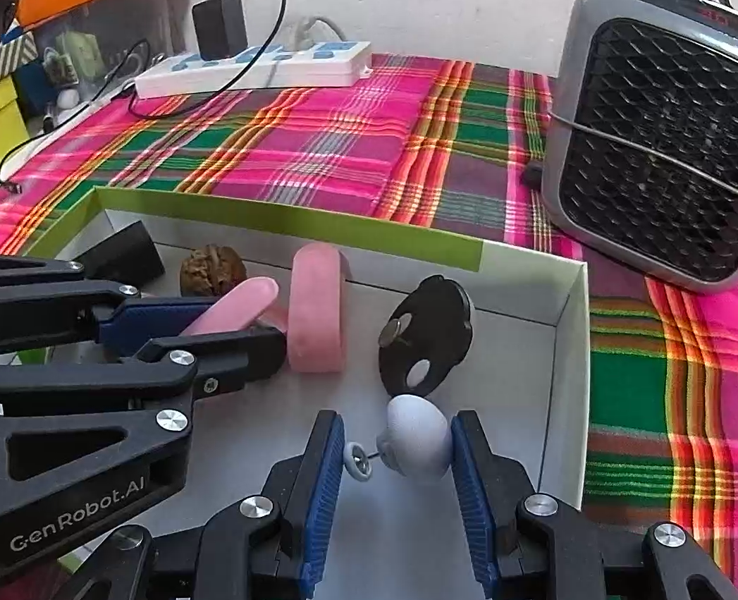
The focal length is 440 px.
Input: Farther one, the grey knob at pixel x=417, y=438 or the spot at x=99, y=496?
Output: Probably the grey knob at pixel x=417, y=438.
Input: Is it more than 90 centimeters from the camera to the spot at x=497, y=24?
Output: No.
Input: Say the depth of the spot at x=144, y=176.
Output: Around 10.4 inches.
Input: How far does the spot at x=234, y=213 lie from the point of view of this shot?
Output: Close to 6.9 inches.
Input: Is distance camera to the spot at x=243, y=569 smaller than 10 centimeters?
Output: Yes.
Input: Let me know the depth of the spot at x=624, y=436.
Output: About 5.1 inches from the camera.
